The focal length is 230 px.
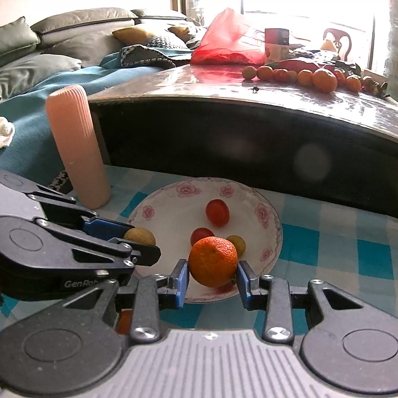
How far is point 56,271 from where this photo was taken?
0.081m

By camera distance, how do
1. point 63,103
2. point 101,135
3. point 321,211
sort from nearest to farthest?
point 63,103 < point 321,211 < point 101,135

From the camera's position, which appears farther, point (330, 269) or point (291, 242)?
point (291, 242)

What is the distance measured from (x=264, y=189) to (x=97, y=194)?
0.796 ft

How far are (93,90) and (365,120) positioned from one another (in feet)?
1.488

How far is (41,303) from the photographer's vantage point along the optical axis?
20.4 centimetres

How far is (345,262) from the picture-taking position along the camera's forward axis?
217 millimetres

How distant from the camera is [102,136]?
374mm

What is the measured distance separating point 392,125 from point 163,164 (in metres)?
0.344

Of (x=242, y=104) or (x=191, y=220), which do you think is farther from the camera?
(x=191, y=220)

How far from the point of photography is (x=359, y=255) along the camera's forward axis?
21.9 cm

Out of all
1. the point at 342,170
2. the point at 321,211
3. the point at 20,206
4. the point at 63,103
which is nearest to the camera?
the point at 20,206

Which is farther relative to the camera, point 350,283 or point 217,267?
point 350,283

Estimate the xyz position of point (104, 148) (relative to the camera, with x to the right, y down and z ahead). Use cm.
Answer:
(-17.6, -9.6, 39.4)

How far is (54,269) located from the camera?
0.262 ft

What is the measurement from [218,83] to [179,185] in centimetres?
16.7

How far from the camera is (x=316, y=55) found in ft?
1.545

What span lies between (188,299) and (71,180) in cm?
23.2

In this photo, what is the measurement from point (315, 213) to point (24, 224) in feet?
1.004

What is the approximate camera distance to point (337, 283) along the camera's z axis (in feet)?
0.657

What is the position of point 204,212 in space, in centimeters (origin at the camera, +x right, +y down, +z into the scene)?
(0.7, 1.7, 29.0)

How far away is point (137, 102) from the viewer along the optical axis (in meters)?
0.291

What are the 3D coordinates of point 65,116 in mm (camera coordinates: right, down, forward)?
(-160, -100, 227)
